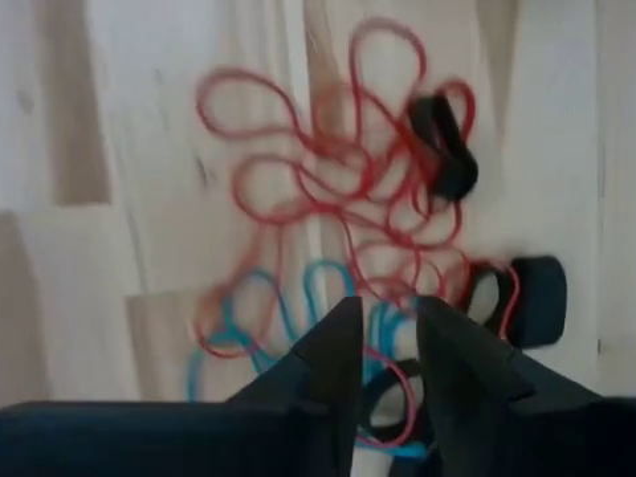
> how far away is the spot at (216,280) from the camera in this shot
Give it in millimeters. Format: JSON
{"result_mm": 197}
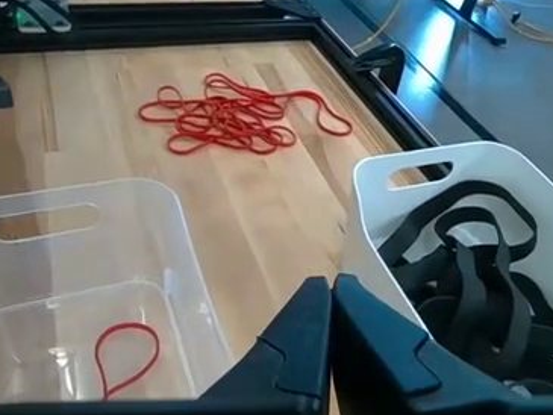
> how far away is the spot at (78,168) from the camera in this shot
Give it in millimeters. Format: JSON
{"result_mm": 399}
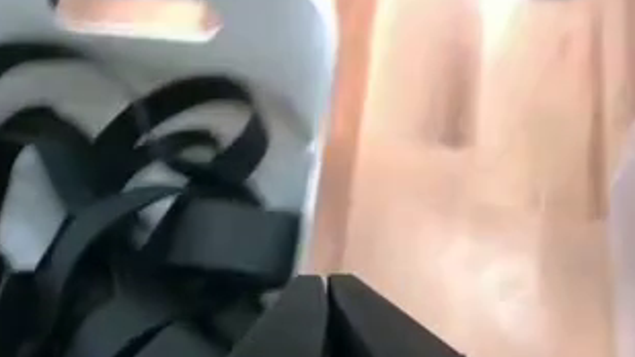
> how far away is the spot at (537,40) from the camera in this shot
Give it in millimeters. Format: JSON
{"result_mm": 275}
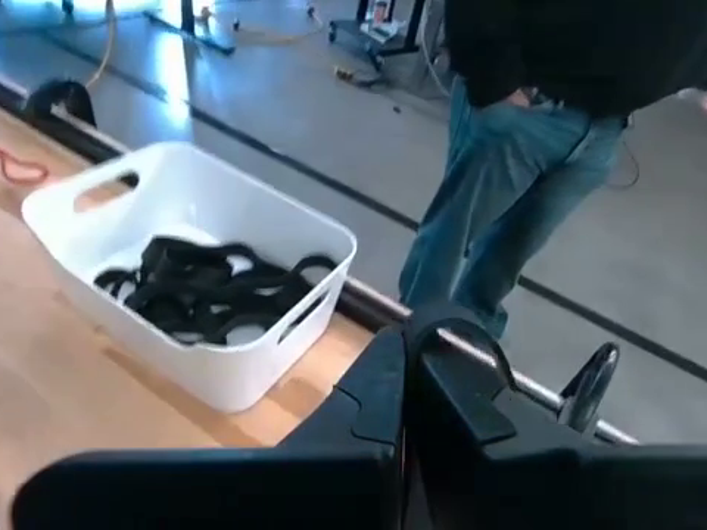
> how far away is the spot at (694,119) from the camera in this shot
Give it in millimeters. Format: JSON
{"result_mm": 3676}
